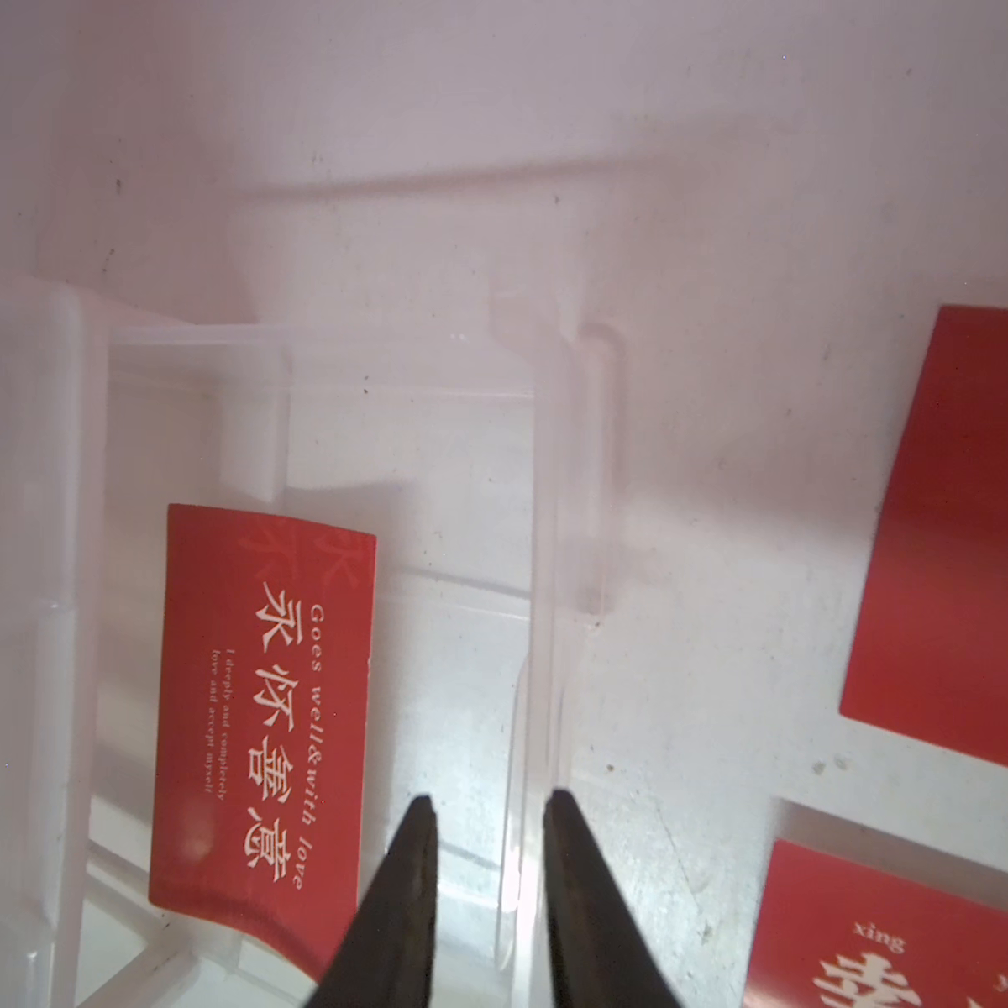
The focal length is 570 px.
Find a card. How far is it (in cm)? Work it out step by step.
Location: (267, 582)
Edge pixels: (251, 934), (273, 515)
Size in the image = sqrt((273 - 251)^2 + (934 - 515)^2) = 420 px
True size: about 13.9 cm
Distance = focal length * true size / size in the image = 570 * 13.9 / 420 = 18.9 cm
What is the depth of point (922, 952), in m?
0.136
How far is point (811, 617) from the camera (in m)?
0.143
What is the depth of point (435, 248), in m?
0.179
